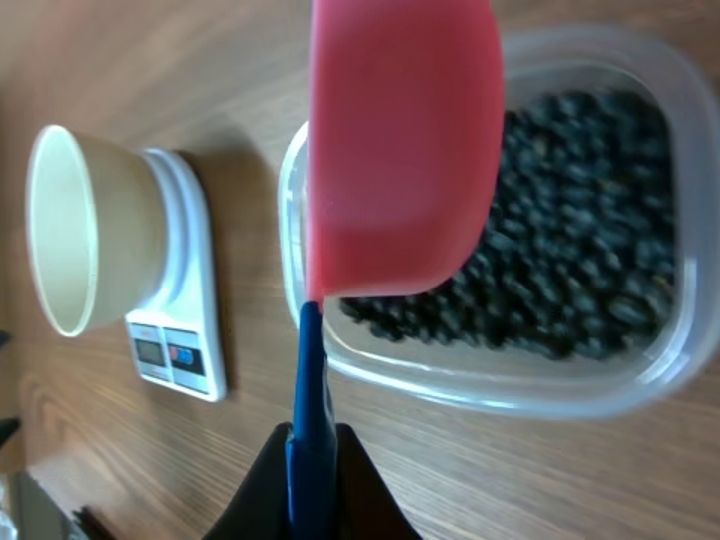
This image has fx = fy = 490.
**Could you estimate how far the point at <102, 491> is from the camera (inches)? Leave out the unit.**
25.8

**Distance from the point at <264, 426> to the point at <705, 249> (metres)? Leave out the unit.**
0.316

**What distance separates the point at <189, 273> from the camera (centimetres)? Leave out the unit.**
38.7

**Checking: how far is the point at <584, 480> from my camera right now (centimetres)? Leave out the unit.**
22.1

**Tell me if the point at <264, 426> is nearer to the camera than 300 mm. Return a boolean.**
false

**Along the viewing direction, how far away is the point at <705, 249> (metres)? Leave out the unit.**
0.145

